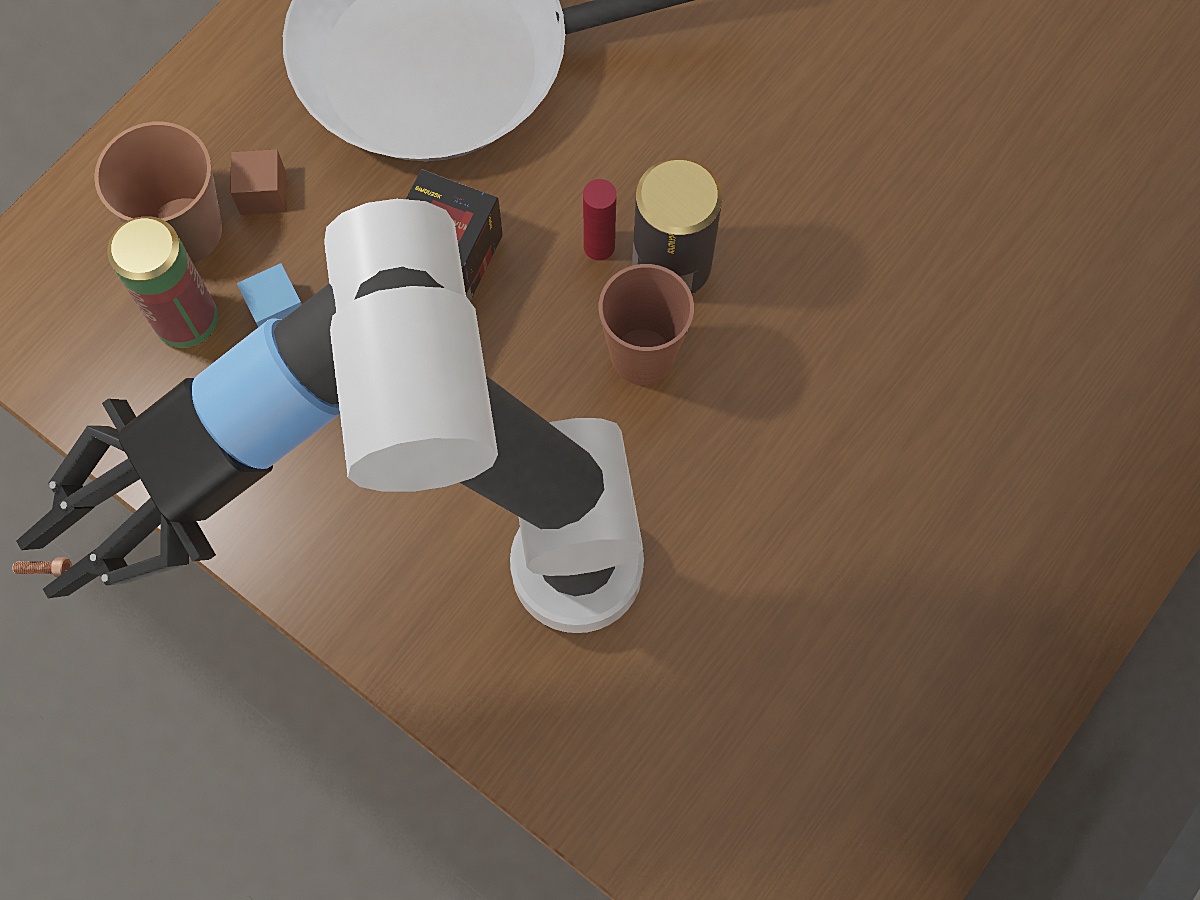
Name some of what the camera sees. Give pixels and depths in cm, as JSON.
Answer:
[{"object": "bolt", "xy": [43, 567], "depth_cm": 96.6}, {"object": "cylinder", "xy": [599, 219], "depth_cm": 121.4}]

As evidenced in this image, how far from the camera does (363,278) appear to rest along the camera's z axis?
86.2cm

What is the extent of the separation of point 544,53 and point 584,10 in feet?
0.167

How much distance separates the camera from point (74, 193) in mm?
1301

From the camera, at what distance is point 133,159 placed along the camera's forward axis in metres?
1.233

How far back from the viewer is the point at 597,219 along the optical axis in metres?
1.214

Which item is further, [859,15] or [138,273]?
[859,15]

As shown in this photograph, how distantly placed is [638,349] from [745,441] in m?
0.136

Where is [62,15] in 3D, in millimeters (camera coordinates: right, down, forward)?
(-737, -596, 2101)

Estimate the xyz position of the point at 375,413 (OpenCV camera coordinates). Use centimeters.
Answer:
(-11.2, -1.8, 76.2)

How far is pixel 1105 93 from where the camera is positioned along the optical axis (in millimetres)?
1338

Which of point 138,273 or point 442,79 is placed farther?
point 442,79

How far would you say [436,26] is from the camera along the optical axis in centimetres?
135.3

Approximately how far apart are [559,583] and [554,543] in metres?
0.155

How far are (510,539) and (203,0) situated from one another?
4.058 feet

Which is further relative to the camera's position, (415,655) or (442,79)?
(442,79)

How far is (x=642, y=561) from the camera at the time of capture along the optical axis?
1.161 meters

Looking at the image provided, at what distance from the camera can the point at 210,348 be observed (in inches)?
49.34
